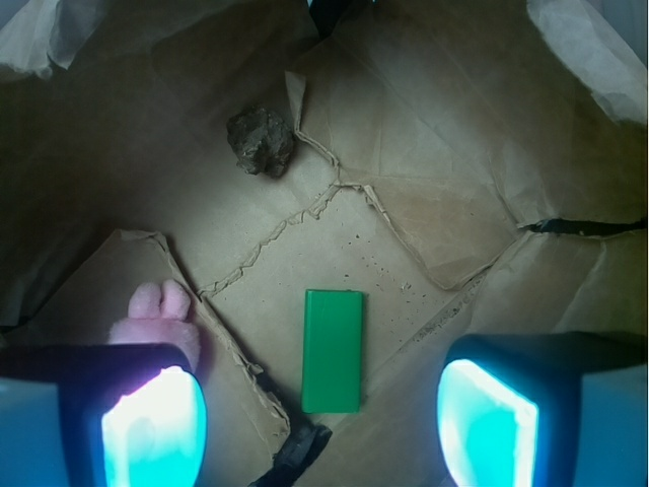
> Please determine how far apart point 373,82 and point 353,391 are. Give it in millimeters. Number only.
166
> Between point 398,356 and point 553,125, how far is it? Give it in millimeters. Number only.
134
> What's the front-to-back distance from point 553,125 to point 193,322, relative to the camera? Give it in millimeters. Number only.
50
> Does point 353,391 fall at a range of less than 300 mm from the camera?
Yes
